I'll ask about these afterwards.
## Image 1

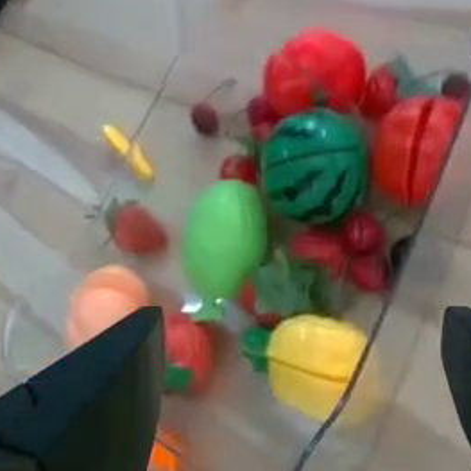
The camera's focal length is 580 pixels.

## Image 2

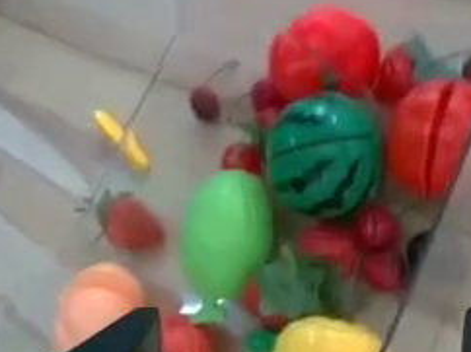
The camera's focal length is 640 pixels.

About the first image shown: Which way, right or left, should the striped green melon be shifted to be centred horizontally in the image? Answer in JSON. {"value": "left"}
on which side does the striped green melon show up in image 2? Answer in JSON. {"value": "right"}
